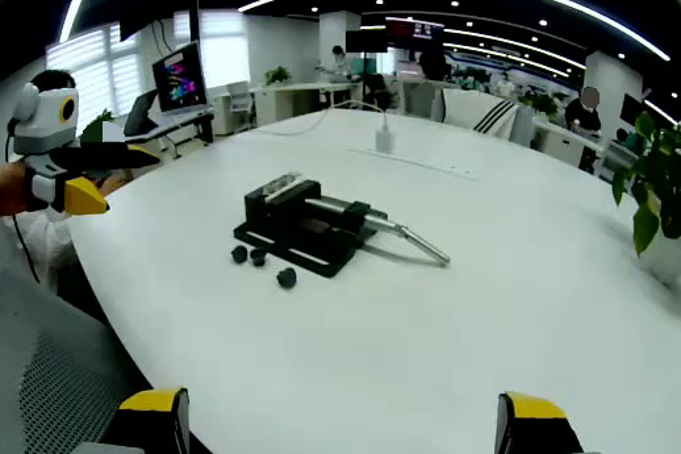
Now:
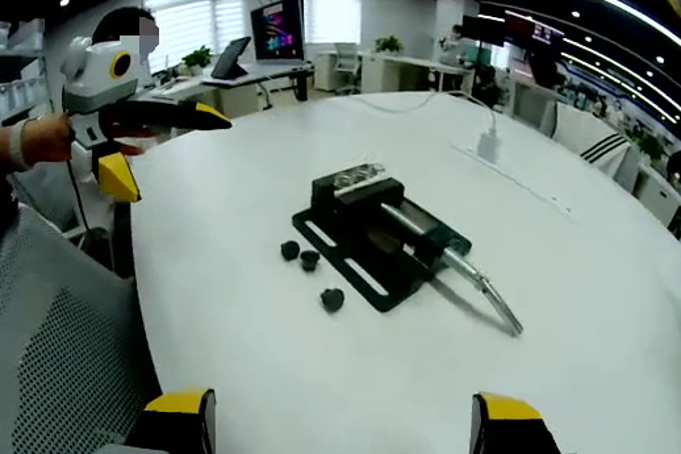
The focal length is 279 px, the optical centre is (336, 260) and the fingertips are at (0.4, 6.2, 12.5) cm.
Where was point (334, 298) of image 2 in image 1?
[288, 276]
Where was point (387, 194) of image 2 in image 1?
[307, 192]
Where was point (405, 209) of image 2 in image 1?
[326, 200]
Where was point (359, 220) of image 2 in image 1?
[290, 216]
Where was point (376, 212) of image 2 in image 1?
[303, 208]
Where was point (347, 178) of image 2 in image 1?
[273, 187]
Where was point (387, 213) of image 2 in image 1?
[311, 205]
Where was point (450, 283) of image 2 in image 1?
[378, 244]
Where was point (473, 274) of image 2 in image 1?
[393, 226]
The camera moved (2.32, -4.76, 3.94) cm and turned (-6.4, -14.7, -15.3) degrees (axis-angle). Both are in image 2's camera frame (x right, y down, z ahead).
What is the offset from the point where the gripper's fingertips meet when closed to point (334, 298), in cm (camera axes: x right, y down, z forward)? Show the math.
In image 1: (288, 276)
Lens distortion: small
Without the rotation = (288, 276) rotated by (6.4, 14.7, 15.3) degrees = (361, 241)
Disparity in y = 241 − 298 = -57 px
Pixels from centre = 241 − 260 = -19 px
Depth = (focal length × move down − pixels from centre × move ahead) / disparity = (279 × (-4.76) − (-19) × 3.94) / (-57) = (-1328.04 − (-74.86)) / (-57) = -1253.18 / (-57) = 22.0 cm
Right of the camera = (x − centre x) × depth / focal length = (334 − 336) × 22.0 / 279 = -0.2 cm
Down from the camera = (y − centre y) × depth / focal length = (298 − 260) × 22.0 / 279 = 3.0 cm
From the fingertips = (right, down, depth) − fingertips = (-0.2, 3.0, 22.0) − (0.4, 6.2, 12.5) = (-0.6, -3.2, 9.5) cm
Would closing now pinch that exact spot? no
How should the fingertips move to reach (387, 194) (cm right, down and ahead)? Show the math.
In image 1: (307, 192)
Lens distortion: small
Without the rotation = (307, 192) rotated by (6.4, 14.7, 15.3) degrees = (403, 161)
Disparity in y = 161 − 194 = -33 px
Pixels from centre = 161 − 260 = -99 px
Depth = (focal length × move down − pixels from centre × move ahead) / disparity = (279 × (-4.76) − (-99) × 3.94) / (-33) = (-1328.04 − (-390.06)) / (-33) = -937.98 / (-33) = 28.4 cm
Right of the camera ≈ 5.3 cm
Down from the camera ≈ -7.0 cm
From the fingertips = (right, down, depth) − fingertips = (5.3, -7.0, 28.4) − (0.4, 6.2, 12.5) = (4.9, -13.2, 15.9) cm
Would closing now pinch that exact spot? no
